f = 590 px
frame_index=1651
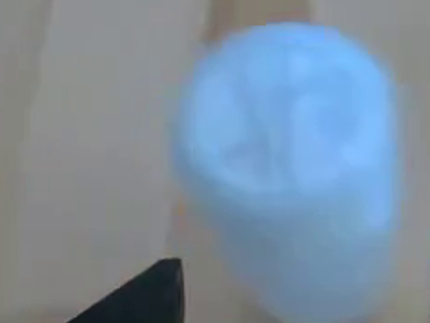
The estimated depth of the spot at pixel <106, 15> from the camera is 18.2 cm.
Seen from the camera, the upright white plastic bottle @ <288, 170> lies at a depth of 8.5 cm.
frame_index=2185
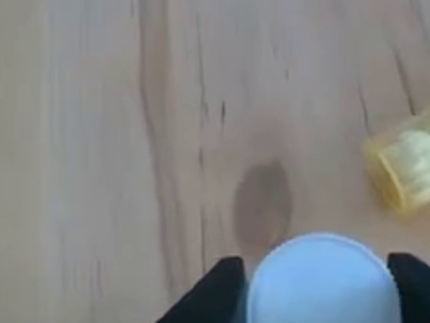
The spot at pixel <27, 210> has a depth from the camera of 17.9 cm.
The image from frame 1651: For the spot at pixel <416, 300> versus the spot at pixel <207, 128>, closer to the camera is the spot at pixel <207, 128>.
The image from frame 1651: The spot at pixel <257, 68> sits 9.3 cm from the camera.
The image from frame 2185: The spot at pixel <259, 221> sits 16.3 cm from the camera.
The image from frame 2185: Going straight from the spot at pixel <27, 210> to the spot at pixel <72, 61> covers 5.2 cm.
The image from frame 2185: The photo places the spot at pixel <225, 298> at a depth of 8.6 cm.
